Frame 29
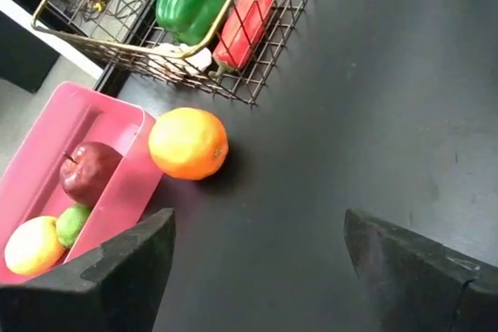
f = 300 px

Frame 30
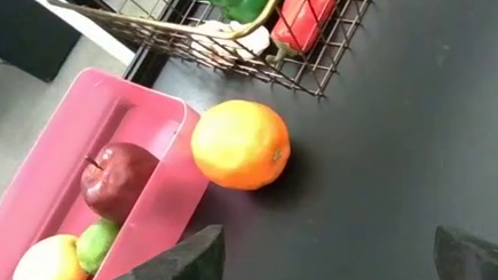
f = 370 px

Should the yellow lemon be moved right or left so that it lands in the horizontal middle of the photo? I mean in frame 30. right
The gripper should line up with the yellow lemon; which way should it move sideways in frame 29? left
